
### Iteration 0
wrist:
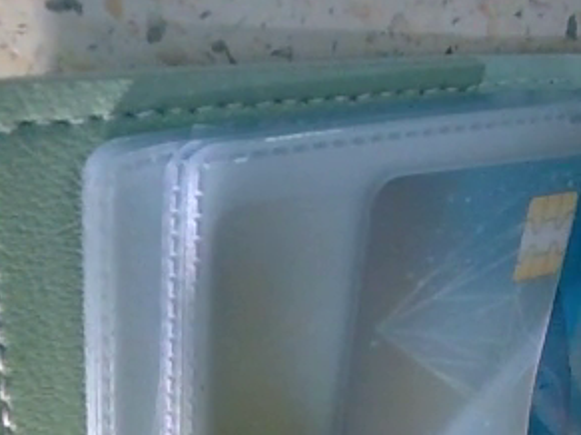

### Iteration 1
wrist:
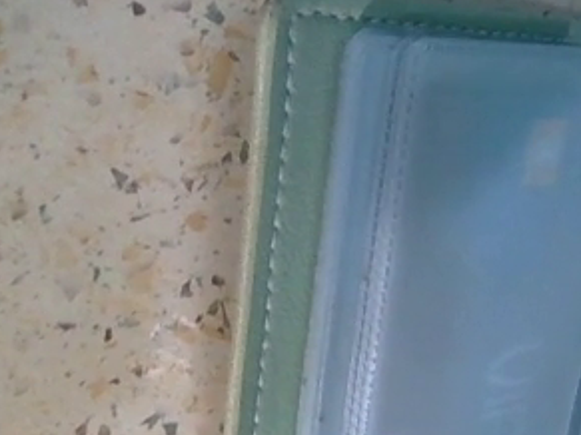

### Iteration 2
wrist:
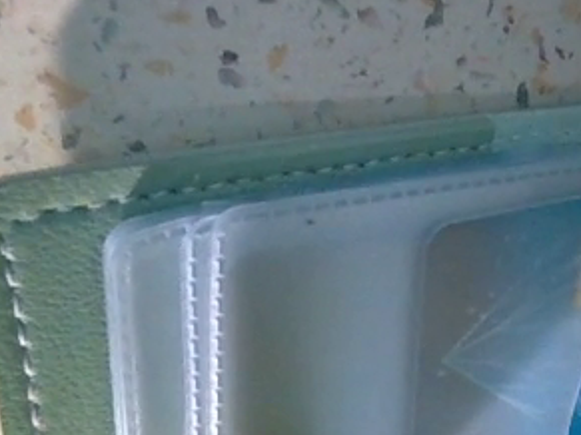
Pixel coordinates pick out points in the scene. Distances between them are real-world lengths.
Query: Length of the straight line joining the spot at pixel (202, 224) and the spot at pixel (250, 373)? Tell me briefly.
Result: 0.018 meters or so.
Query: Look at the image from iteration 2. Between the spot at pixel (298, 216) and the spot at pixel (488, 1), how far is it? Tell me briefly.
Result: About 0.033 meters, straight-line.
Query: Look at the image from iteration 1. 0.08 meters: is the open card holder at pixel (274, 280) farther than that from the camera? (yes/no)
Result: Yes
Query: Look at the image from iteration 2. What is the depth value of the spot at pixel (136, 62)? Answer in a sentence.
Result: The camera is 0.075 meters from the spot at pixel (136, 62).
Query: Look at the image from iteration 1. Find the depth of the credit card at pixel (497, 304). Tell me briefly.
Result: Maybe 0.126 meters.
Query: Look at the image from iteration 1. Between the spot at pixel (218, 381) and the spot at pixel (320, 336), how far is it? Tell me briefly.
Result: Estimated: 0.017 meters.
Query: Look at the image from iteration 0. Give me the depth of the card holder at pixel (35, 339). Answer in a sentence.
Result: It's about 0.067 meters away.
